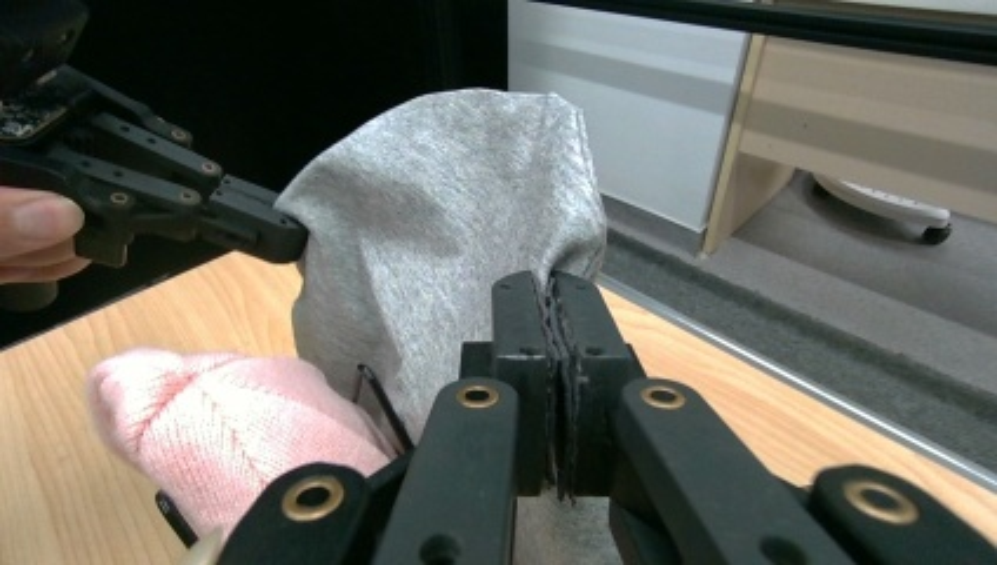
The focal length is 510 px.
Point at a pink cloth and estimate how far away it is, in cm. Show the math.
Pixel: (217, 417)
Opposite edges: (132, 462), (324, 379)
Size in the image = sqrt((324 - 132)**2 + (462 - 379)**2) = 209 px
Physical size ~ 5.8 cm
Distance = focal length * physical size / size in the image = 510 * 5.8 / 209 = 14.2 cm
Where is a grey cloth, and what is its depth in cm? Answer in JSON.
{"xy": [447, 201], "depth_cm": 17.8}
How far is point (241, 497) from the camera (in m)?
0.128
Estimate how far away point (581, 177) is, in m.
0.146
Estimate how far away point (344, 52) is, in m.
1.376
